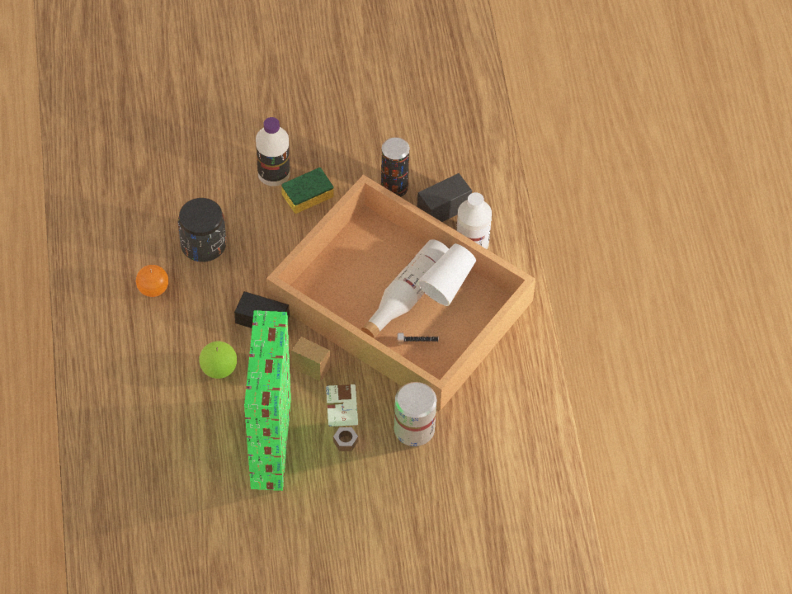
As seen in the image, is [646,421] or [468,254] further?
[646,421]

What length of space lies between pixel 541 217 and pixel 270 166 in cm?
126.8

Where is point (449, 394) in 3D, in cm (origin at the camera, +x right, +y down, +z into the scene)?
(9.7, 17.8, 403.1)

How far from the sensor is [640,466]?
4997 millimetres

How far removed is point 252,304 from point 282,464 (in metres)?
0.360

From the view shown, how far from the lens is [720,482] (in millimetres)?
4978

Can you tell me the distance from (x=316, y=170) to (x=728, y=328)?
1.348 meters

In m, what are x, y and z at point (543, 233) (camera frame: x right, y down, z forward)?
(0.356, -0.155, 5.347)

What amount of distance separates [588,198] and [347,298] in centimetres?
138.5

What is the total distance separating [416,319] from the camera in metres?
4.141

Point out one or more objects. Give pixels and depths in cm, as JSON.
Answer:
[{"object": "nut", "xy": [345, 433], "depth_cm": 399.5}, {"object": "box", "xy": [444, 197], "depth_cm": 422.6}]

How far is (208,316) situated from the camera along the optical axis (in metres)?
4.140

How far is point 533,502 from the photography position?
3936 millimetres

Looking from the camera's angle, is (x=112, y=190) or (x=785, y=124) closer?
(x=112, y=190)

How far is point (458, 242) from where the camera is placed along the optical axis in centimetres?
416.4

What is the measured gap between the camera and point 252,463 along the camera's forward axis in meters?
3.860

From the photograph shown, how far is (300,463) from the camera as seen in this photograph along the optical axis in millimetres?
3971

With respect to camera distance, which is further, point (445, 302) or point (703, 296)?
point (703, 296)
